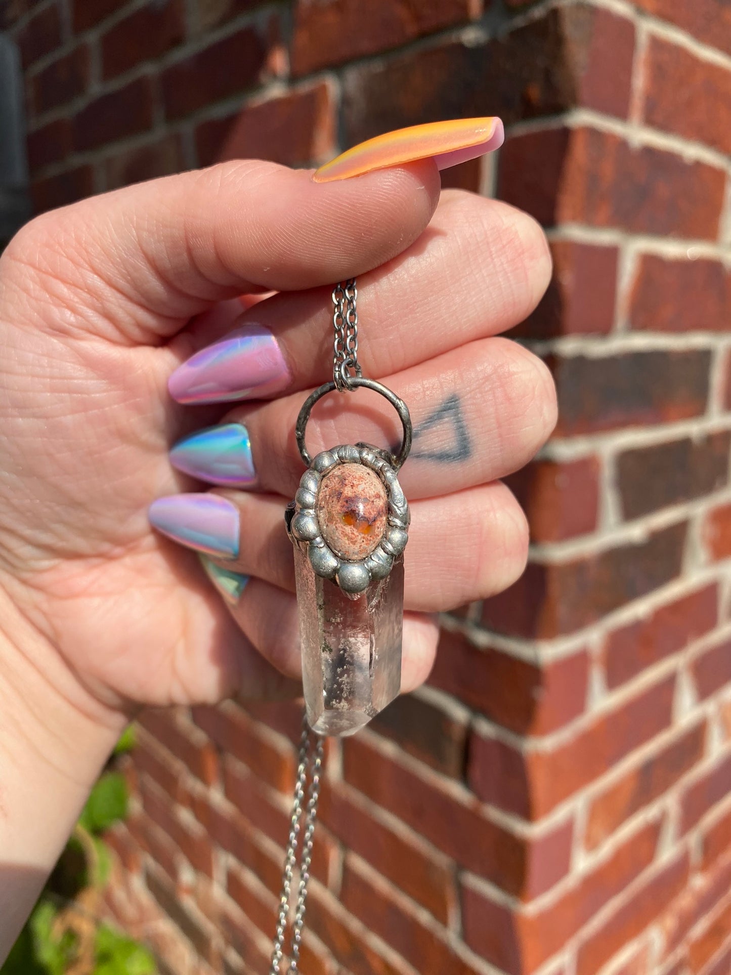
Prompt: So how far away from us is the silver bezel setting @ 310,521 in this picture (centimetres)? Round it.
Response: I'd say 13 cm.

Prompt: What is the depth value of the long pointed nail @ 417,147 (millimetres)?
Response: 123 mm or so.

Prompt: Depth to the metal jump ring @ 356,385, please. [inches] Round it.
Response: It's about 5 in away.

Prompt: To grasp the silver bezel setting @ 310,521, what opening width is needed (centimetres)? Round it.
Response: Somewhere near 2 cm.

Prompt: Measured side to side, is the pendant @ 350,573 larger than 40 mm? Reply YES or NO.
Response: NO

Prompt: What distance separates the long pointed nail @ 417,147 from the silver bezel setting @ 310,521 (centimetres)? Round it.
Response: Around 5 cm.

